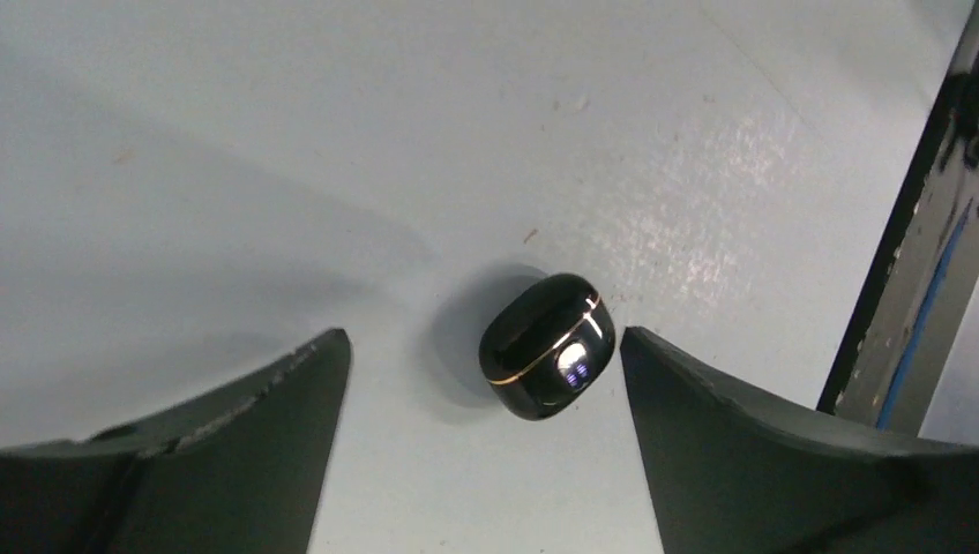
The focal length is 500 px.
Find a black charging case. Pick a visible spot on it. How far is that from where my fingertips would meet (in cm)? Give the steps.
Where the fingertips would meet: pixel (487, 341), depth ≈ 14.9 cm
Black charging case: pixel (546, 346), depth ≈ 17.1 cm
Forward = object depth - fingertip depth = 17.1 - 14.9 = 2.2 cm
Right of the fingertips ≈ 2.0 cm
Down from the fingertips ≈ 0.5 cm
Straight-line distance = √(forward² + right² + down²) = √(2.2² + 2.0² + 0.5²) = 3.0 cm
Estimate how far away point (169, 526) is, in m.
0.066
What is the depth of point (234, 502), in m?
0.082
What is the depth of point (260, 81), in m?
0.139
